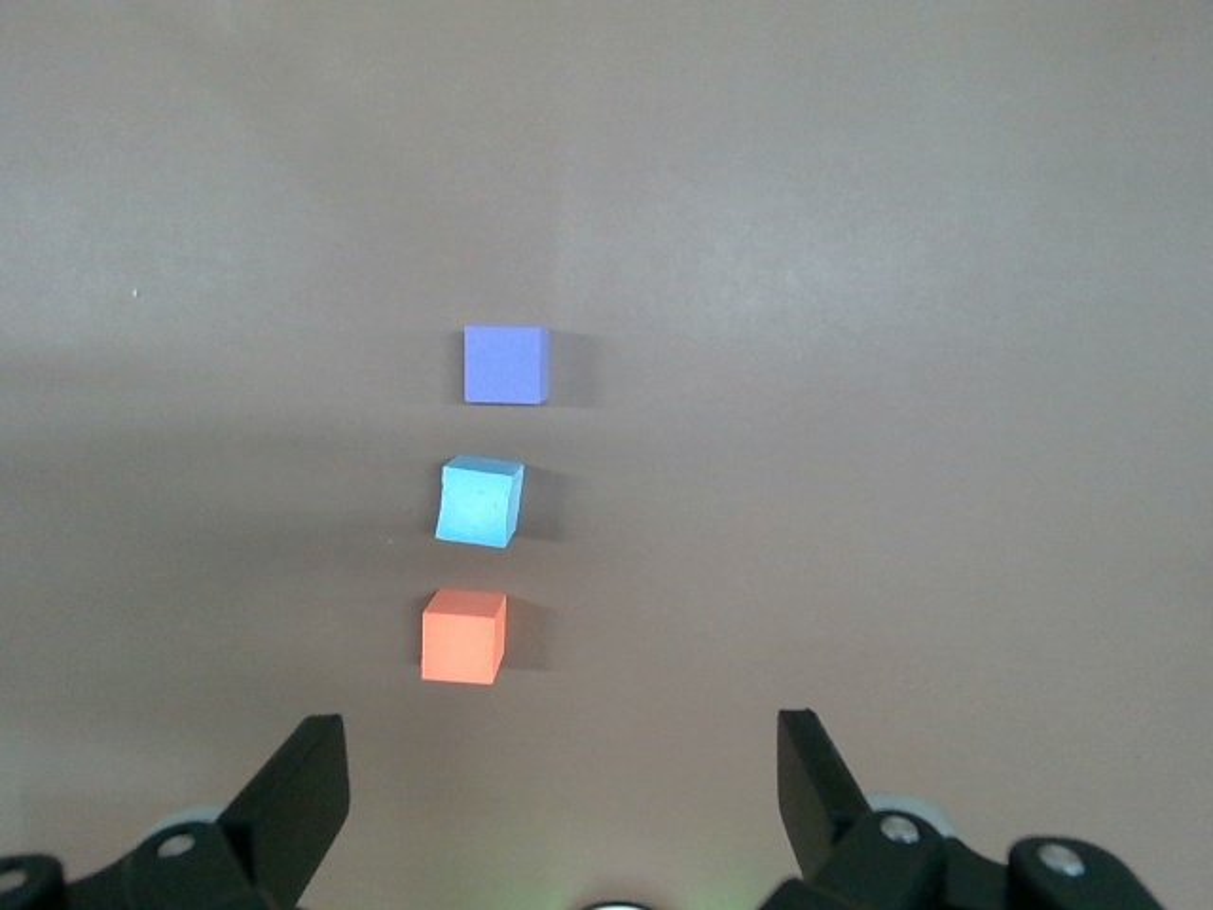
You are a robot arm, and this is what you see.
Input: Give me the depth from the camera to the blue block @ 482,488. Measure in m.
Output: 0.597 m
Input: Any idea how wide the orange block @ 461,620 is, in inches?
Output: 2.6 in
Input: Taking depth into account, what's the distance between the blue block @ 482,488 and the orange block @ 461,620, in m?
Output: 0.116 m
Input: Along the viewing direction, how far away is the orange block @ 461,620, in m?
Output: 0.617 m
